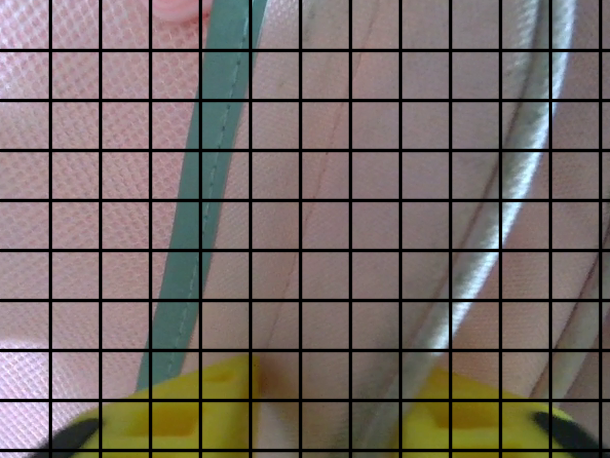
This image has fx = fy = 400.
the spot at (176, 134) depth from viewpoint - 3.9 in
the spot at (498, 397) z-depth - 2.7 in
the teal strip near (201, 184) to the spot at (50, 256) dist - 1.7 in
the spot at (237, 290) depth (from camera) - 4.0 in
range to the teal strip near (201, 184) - 3.9 in
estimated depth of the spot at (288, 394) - 3.6 in
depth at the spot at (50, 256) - 4.1 in
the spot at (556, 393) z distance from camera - 4.2 in
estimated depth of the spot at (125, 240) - 4.1 in
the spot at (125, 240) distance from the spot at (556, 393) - 4.8 in
